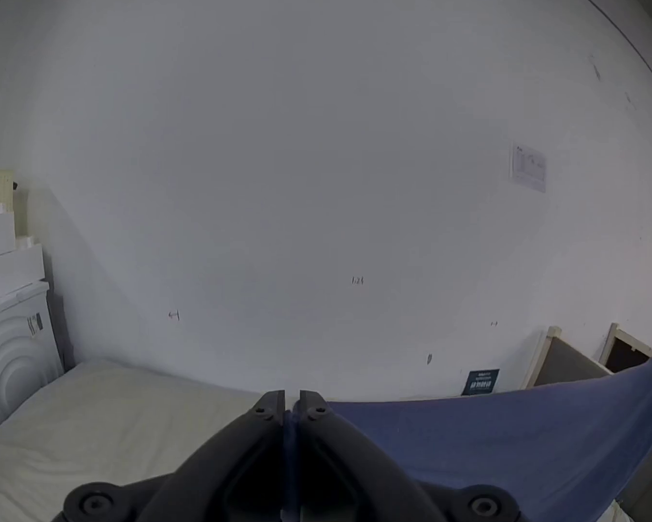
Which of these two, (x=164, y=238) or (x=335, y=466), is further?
(x=164, y=238)

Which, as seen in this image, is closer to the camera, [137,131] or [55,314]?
[137,131]

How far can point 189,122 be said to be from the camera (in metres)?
0.769

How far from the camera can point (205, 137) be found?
0.784 meters

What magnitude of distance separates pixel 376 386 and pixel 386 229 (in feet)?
1.954

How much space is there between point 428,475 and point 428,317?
54.1cm

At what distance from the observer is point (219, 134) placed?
2.579 ft

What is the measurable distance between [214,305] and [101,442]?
59.7 cm

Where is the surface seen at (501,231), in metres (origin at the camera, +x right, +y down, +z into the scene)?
(0.667, -0.118, 0.911)

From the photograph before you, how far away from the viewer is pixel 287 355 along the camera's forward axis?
0.934 meters

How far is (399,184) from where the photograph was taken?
0.857 metres

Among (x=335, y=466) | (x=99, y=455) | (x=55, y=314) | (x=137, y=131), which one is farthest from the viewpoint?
(x=55, y=314)

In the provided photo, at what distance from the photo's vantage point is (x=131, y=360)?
906mm

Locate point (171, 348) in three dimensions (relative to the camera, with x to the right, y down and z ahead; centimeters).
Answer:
(-59.0, 33.6, 90.5)

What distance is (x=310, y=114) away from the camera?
0.796 metres

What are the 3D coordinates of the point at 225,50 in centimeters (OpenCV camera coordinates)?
(-31.9, -74.0, 72.5)

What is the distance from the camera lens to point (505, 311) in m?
0.974

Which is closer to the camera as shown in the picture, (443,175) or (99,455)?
(99,455)

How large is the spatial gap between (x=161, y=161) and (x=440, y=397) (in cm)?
141.2

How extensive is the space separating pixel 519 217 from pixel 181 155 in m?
1.259

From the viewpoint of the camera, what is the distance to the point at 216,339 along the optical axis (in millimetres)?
909

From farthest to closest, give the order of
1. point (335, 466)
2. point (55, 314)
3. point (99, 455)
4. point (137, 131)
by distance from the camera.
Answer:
1. point (55, 314)
2. point (137, 131)
3. point (99, 455)
4. point (335, 466)

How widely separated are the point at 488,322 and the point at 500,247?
11.76 inches
